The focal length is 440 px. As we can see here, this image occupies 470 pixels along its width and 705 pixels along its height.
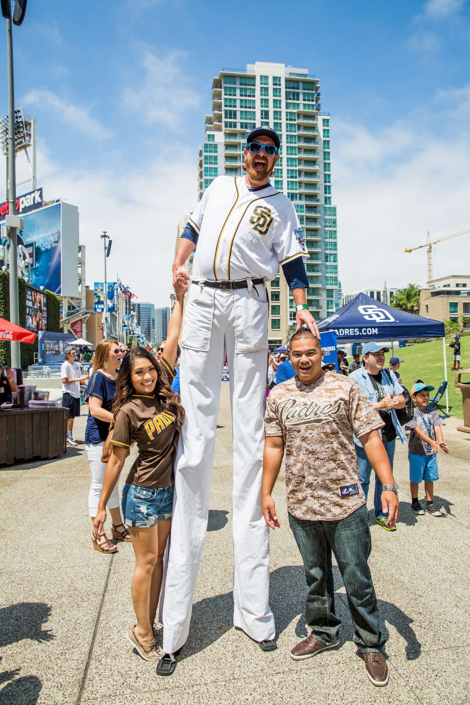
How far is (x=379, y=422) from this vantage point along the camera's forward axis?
226 centimetres

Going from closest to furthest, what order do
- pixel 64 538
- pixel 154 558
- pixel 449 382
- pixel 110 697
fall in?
pixel 110 697 → pixel 154 558 → pixel 64 538 → pixel 449 382

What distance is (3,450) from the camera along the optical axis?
22.7ft

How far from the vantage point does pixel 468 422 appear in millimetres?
8383

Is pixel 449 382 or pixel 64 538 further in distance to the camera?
pixel 449 382

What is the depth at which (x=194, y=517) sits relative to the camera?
250 centimetres

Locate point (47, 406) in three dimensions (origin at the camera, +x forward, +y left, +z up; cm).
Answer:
(793, 337, -96)

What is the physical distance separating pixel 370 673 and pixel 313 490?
90cm

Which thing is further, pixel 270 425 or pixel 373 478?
pixel 373 478

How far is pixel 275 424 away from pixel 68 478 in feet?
16.1

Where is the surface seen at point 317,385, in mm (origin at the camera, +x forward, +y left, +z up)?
(2400, -447, -178)

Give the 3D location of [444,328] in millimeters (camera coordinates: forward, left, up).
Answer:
(8633, -4101, 463)

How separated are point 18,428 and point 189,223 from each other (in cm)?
574

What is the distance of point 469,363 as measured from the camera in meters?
26.8

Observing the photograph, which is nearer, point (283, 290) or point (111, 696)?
point (111, 696)

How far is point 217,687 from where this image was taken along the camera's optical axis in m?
2.11

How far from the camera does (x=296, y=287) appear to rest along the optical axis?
272 cm

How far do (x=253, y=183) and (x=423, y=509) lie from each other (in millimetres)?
4047

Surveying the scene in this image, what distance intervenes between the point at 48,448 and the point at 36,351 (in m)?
23.0

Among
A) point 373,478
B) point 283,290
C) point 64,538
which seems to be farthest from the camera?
point 283,290

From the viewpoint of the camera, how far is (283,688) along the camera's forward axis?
2098 millimetres

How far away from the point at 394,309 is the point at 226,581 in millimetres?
7394

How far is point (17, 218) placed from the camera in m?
9.76
